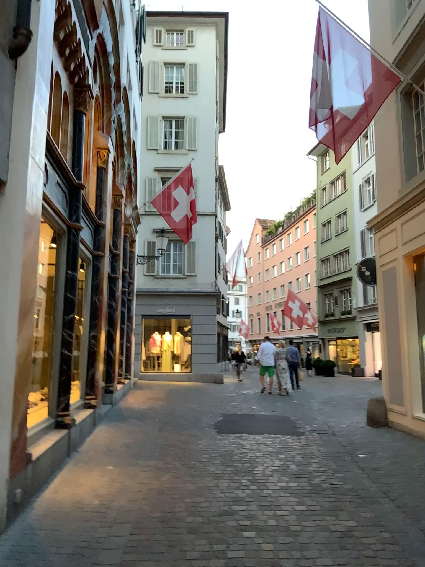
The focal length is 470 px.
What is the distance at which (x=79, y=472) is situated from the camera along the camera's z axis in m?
4.84

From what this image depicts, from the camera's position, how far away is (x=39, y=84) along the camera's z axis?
4.00 metres

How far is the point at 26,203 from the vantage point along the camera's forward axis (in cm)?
357

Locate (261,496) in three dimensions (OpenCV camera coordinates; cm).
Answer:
(44, 194, 418)

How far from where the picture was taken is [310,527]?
140 inches

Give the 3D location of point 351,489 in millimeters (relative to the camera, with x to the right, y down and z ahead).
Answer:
(1310, 1978, 4398)

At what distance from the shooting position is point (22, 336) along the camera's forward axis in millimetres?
3645

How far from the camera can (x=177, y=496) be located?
419cm

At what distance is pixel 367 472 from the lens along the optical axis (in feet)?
16.3

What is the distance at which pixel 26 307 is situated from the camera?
367 cm

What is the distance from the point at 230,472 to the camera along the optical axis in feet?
16.0

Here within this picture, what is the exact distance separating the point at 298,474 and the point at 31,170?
382 cm

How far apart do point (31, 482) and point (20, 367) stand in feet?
4.66

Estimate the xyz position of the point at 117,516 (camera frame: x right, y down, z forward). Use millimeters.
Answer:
(-755, 1910, 3773)
